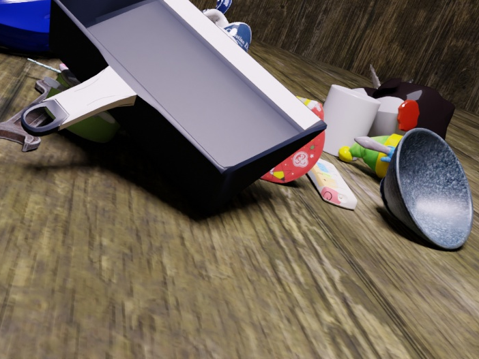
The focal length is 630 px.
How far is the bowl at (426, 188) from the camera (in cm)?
71.2
